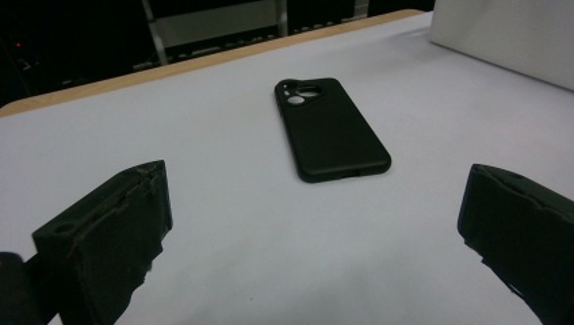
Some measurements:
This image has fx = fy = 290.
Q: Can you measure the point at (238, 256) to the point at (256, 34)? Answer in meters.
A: roughly 1.932 m
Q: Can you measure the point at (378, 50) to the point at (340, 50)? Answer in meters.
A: roughly 0.056 m
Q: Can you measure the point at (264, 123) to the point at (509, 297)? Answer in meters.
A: roughly 0.230 m
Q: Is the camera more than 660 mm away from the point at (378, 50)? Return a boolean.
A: false
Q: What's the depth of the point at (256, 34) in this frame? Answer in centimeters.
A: roughly 189.2 cm
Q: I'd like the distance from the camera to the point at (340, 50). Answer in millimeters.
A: roughly 446 mm
